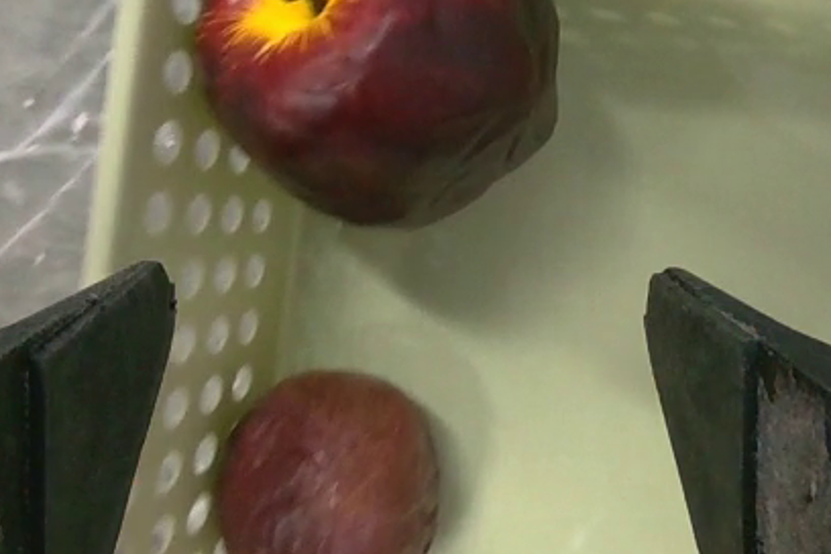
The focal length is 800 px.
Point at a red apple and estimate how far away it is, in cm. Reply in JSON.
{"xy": [373, 49], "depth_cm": 14.2}
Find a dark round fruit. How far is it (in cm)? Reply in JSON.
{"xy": [326, 497], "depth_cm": 17.8}
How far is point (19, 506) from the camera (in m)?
0.096
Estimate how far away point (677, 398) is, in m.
0.130
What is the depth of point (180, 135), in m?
0.173
